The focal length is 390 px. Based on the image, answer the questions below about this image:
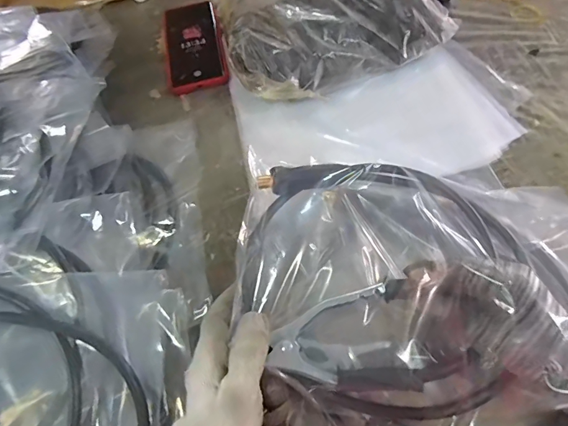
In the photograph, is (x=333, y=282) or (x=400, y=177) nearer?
(x=333, y=282)

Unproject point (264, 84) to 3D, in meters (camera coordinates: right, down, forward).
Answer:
(-0.022, -0.147, 0.441)

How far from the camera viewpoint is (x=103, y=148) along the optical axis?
0.434 meters

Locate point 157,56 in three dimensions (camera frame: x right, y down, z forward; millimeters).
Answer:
(-176, -218, 541)

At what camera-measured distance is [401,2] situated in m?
0.448

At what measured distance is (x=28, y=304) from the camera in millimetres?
324

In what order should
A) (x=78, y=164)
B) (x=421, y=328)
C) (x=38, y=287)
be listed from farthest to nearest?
(x=78, y=164), (x=38, y=287), (x=421, y=328)

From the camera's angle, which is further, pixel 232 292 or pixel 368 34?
pixel 368 34

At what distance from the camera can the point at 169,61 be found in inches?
20.81

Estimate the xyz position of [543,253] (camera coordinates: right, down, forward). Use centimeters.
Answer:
(23.3, 3.6, 34.1)

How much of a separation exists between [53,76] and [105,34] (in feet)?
0.568

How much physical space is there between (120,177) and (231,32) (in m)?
0.224

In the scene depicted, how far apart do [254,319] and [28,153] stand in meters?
0.258

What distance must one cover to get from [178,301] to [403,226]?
0.710 feet

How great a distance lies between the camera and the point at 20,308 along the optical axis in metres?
0.322

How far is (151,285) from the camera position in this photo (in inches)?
13.84

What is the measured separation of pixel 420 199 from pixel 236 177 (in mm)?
201

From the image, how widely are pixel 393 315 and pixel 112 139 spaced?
0.347 metres

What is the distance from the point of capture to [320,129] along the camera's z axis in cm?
45.4

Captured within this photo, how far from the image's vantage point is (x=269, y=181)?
379 mm

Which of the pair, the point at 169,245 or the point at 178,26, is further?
the point at 178,26

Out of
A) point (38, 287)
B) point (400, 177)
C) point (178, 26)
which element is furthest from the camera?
point (178, 26)

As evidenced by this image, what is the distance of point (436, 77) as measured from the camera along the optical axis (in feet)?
1.545
